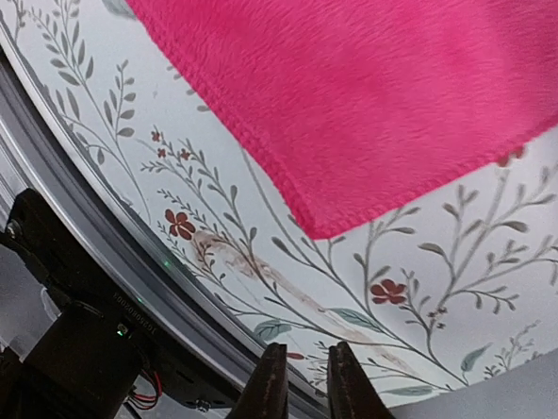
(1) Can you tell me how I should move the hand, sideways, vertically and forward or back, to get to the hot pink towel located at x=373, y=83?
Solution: It's 20 mm right, 77 mm up and 33 mm forward.
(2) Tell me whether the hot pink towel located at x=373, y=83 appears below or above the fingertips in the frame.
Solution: In the frame, the hot pink towel located at x=373, y=83 is above the fingertips.
